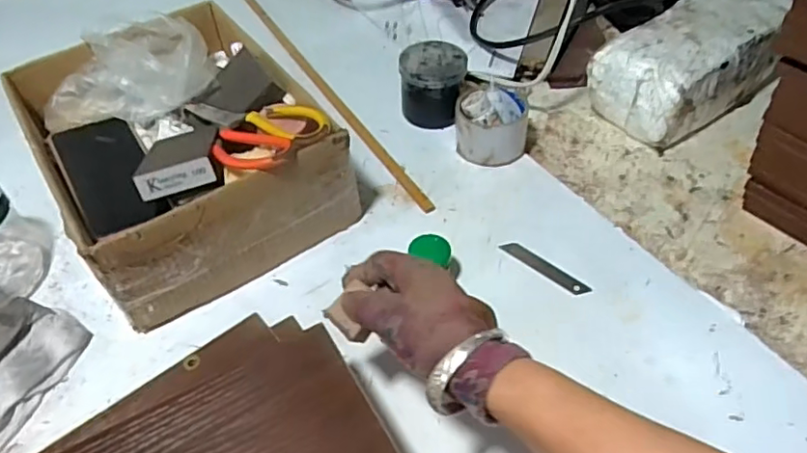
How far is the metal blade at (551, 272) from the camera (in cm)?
59.8
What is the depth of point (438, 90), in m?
0.709
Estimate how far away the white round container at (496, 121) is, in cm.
70.3
